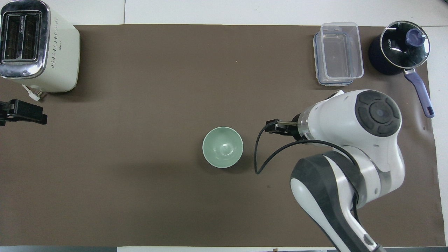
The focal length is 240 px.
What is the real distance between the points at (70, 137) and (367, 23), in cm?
116.7
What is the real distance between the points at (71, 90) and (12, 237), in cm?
53.2
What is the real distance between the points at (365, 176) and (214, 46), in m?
0.714
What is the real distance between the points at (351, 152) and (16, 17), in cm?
97.7
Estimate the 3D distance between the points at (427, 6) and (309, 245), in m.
1.059
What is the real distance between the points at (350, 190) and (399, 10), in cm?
91.2
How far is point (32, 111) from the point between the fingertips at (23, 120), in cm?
7.9
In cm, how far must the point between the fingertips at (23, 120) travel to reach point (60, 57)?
33.8
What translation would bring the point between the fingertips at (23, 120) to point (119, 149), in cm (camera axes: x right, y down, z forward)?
6.2, 9.4, 33.0
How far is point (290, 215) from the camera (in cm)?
82.0
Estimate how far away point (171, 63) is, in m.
0.886
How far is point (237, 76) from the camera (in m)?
0.882
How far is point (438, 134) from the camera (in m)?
0.851
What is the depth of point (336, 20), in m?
0.909
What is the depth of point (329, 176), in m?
0.396
